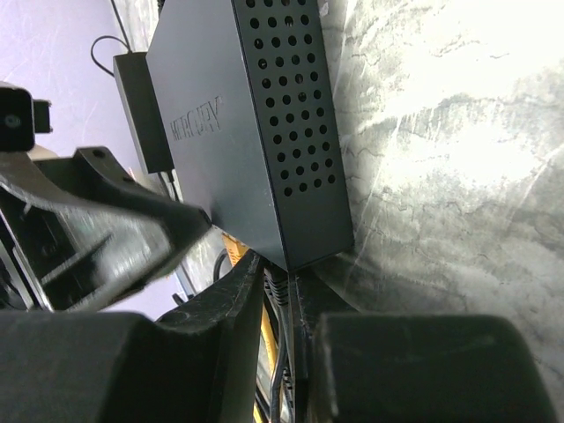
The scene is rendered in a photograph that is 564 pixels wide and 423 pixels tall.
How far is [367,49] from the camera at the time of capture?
0.276 ft

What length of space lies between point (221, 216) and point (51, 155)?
169 mm

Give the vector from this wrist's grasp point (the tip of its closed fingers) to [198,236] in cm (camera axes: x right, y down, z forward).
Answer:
(-4.1, -0.5, 2.9)

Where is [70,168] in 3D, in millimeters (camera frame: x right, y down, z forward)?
(-142, -27, 223)

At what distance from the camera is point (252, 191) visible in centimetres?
11.0

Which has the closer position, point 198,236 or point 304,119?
point 304,119

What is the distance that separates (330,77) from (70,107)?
24.97 inches

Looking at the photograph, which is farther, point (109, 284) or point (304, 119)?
point (109, 284)

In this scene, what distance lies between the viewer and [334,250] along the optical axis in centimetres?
10.8

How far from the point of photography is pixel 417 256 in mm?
89

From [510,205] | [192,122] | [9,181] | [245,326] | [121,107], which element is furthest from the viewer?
[121,107]

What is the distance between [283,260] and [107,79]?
63.4 centimetres

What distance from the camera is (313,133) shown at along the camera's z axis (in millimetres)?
100

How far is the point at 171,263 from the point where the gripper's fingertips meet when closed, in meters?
0.079

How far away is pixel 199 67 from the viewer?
122mm

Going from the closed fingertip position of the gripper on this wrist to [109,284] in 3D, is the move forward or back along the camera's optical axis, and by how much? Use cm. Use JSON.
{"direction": "forward", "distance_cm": 2.1}

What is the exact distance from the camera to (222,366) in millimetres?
61

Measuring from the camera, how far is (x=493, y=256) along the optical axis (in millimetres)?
69

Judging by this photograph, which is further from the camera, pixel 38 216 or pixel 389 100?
pixel 38 216

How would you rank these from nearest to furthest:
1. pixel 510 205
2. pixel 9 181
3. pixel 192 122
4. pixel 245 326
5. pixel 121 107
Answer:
1. pixel 510 205
2. pixel 245 326
3. pixel 192 122
4. pixel 9 181
5. pixel 121 107

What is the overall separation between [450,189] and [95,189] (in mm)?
213

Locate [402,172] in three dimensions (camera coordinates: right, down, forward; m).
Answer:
(0.028, -0.009, 0.085)

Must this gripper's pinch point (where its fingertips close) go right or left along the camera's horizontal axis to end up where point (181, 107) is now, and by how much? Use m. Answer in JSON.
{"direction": "left", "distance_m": 0.046}

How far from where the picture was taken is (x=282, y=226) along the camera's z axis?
0.100 m

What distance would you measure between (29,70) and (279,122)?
2.093ft

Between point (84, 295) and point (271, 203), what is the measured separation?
0.140 m

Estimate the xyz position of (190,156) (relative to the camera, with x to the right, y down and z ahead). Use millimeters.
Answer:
(-50, -27, 177)
